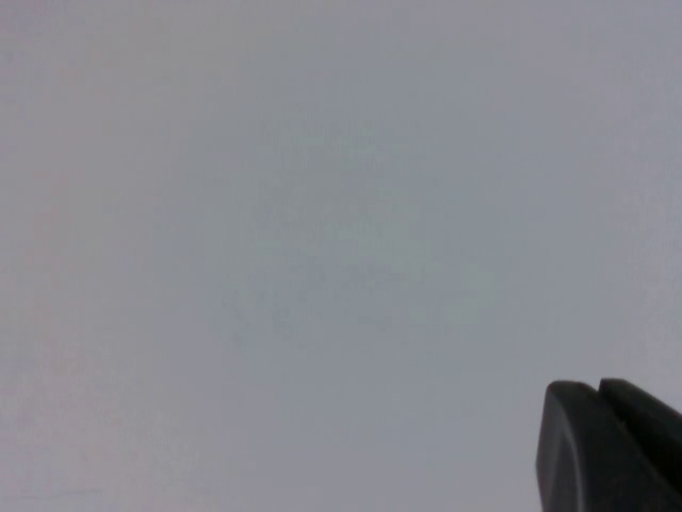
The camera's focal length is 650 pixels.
(1) If I'm looking through this camera, how far away is pixel 659,440? [cm]
Solution: Roughly 9.2 cm
(2) please estimate depth for pixel 652,475
[cm]
Solution: Roughly 8.2 cm
(3) Quick one: depth of pixel 315,144? [cm]
Solution: Roughly 39.1 cm
(4) From the camera, how far is pixel 157,209? [cm]
Solution: Roughly 39.6 cm
